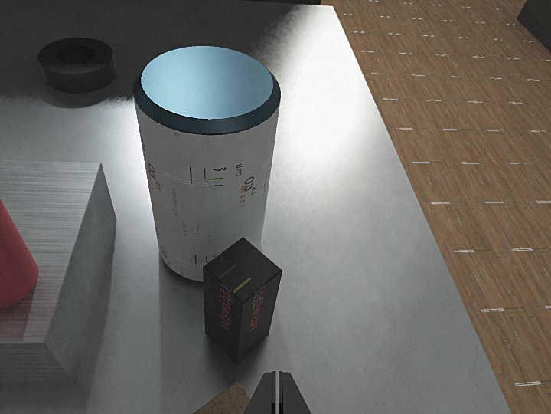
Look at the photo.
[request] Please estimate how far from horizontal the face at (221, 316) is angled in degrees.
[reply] 90°.
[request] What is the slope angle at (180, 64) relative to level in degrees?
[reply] 0°.
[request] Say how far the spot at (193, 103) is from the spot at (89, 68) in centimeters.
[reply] 23.7 centimetres.
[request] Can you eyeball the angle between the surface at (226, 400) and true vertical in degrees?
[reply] 90°.
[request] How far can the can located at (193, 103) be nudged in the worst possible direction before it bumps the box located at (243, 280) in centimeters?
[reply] 1.7 centimetres.
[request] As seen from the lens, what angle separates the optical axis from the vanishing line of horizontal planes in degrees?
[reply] 48°.
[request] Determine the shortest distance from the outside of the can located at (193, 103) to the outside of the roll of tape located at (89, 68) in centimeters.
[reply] 16.3 centimetres.
